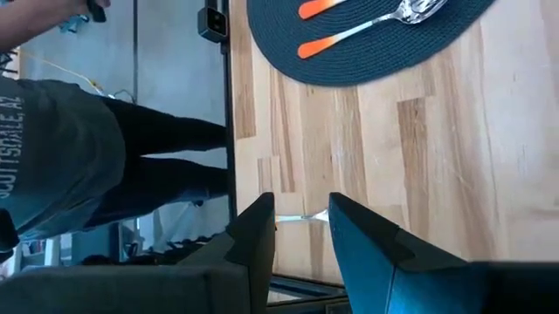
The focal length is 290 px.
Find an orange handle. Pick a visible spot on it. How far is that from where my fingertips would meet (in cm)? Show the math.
Where the fingertips would meet: pixel (304, 206), depth ≈ 10.9 cm
Orange handle: pixel (319, 44), depth ≈ 39.6 cm
Forward = object depth - fingertip depth = 39.6 - 10.9 = 28.7 cm
Right of the fingertips ≈ 4.8 cm
Down from the fingertips ≈ -17.6 cm
Straight-line distance = √(forward² + right² + down²) = √(28.7² + 4.8² + (-17.6)²) = 34.0 cm
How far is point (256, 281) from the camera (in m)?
0.06
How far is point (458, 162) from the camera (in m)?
0.29
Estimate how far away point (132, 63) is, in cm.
226.7
